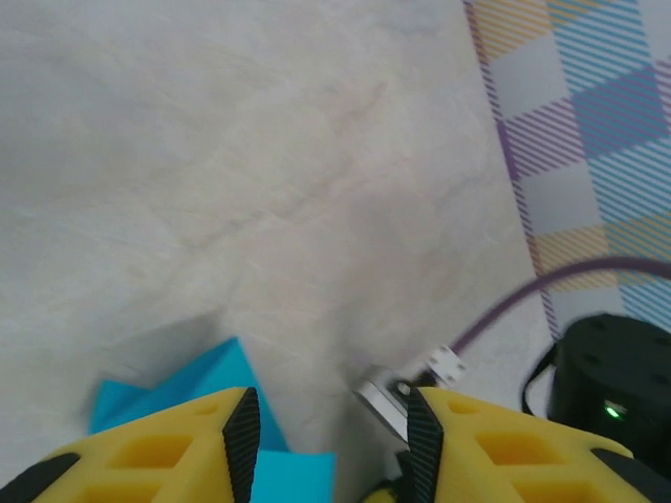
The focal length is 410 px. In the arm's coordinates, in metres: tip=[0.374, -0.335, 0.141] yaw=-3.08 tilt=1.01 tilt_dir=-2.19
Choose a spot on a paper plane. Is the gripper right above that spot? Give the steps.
Paper plane: pixel (194, 386)
Going straight down, the gripper lands at: (126, 387)
Gap right in the image ≈ 0.018 m
Gap up in the image ≈ 0.001 m
Image right, in the arm's axes = (cos(yaw), sin(yaw)) = (cos(-3.08), sin(-3.08)) = (-0.998, -0.062)
Image up, in the arm's axes = (-sin(yaw), cos(yaw)) = (0.062, -0.998)
Move = gap right * image right + gap up * image up = 0.018 * (-0.998, -0.062) + 0.001 * (0.062, -0.998) = (-0.018, -0.002) m
Target = tip + move = (0.374, -0.335) + (-0.018, -0.002) = (0.356, -0.337) m
Length of the move = sqrt((-0.018)^2 + (-0.002)^2) = 0.018 m
Lined up (within 0.02 m)? 0.018 < 0.02, so yes
